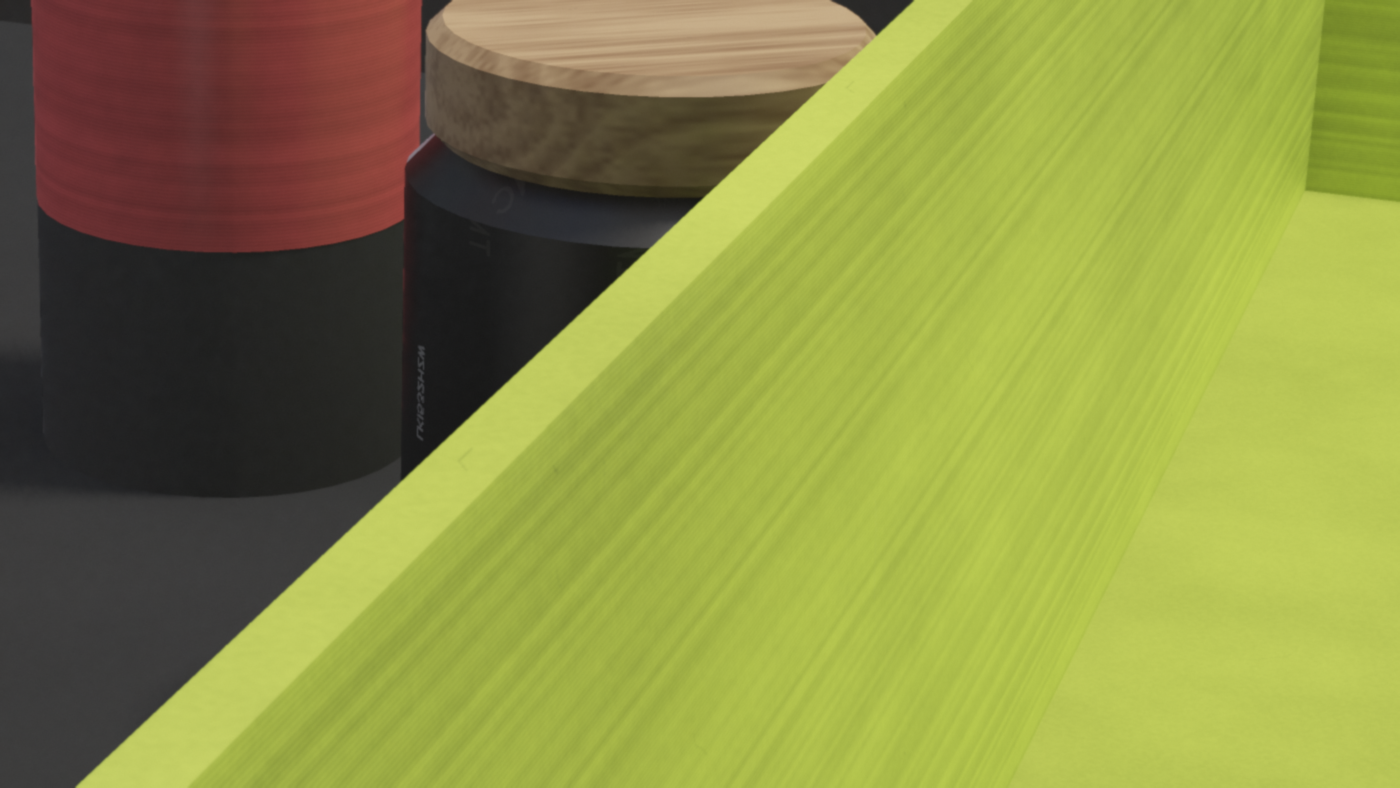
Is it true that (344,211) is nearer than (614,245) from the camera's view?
No

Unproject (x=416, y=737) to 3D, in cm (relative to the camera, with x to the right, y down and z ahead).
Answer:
(-1.8, 2.2, 22.5)

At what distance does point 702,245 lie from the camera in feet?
0.926

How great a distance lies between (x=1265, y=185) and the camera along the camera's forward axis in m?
0.646

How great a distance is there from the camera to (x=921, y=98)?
0.346m

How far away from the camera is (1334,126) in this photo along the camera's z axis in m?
0.710

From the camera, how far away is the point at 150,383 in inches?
21.27

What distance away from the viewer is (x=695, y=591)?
0.943ft

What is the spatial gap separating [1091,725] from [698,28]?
11.0 centimetres

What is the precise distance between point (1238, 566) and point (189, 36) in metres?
0.175

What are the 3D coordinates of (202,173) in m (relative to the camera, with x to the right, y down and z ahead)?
(-0.074, -0.033, 0.527)

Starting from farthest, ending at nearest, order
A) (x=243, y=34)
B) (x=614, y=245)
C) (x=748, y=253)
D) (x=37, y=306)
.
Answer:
(x=37, y=306) > (x=243, y=34) > (x=614, y=245) > (x=748, y=253)

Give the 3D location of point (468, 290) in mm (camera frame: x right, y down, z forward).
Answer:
(-28, -13, 431)

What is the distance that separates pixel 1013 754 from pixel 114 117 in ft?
0.562

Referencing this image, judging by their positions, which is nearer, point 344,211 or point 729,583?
point 729,583

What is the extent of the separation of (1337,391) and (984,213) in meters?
0.232

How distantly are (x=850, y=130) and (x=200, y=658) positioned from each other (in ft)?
0.656

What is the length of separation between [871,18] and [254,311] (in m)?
0.419

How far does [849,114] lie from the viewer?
32.1cm

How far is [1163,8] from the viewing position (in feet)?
1.619

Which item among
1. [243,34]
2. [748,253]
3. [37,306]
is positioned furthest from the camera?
[37,306]

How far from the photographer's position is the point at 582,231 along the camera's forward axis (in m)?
0.421
